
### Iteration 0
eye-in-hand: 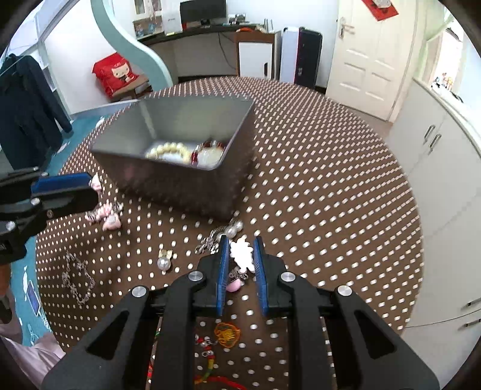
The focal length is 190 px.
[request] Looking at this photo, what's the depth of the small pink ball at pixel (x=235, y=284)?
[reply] ~0.129 meters

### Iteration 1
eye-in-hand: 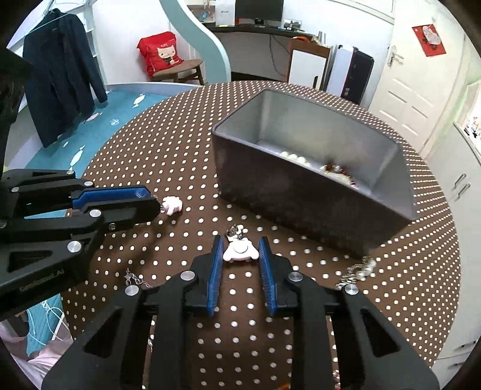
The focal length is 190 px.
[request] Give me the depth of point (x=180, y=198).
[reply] ~0.166 meters
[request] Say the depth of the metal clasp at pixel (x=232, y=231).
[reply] ~0.134 meters
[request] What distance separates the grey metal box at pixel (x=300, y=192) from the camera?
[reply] ~0.110 meters

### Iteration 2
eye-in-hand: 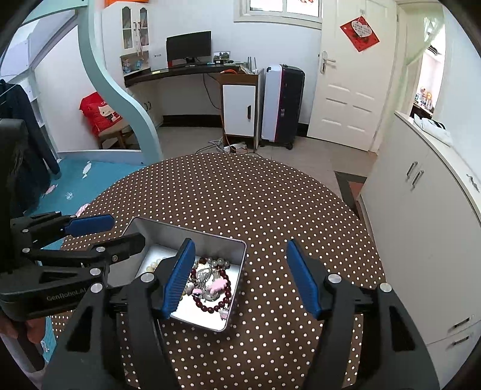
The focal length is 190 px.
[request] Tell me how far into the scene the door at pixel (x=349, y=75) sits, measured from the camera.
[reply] ~1.324 meters
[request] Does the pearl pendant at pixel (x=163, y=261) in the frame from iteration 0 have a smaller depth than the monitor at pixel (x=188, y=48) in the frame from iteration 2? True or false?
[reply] true
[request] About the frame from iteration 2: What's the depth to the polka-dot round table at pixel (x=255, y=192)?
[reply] ~0.329 meters
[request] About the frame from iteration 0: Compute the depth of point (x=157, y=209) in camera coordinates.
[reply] ~0.177 meters
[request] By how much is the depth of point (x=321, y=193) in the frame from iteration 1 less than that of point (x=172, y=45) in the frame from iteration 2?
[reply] 1.313 meters
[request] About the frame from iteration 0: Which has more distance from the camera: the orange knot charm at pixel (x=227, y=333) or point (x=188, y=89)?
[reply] point (x=188, y=89)
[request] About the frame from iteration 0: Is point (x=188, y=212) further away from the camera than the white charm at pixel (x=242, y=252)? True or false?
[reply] true
